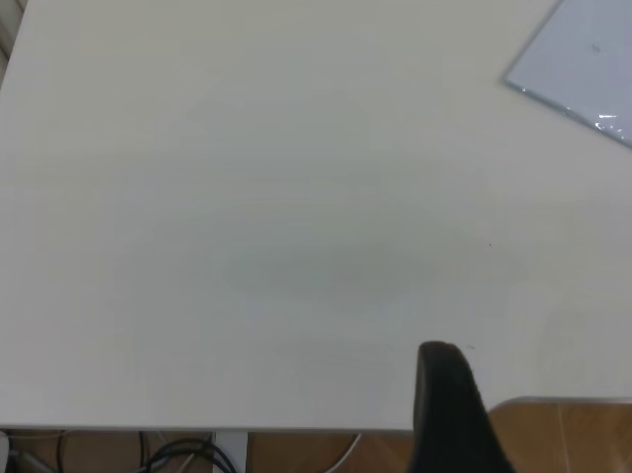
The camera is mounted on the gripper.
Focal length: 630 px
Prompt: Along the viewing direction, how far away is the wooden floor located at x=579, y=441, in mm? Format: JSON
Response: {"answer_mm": 1111}

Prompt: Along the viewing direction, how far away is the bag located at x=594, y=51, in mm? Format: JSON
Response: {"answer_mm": 583}

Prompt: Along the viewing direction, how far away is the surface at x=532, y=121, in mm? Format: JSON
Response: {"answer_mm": 555}

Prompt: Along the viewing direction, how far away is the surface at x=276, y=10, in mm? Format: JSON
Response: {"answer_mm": 618}

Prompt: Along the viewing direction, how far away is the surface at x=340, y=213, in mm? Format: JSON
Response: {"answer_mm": 520}

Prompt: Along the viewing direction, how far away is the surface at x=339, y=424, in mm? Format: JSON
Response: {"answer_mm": 446}

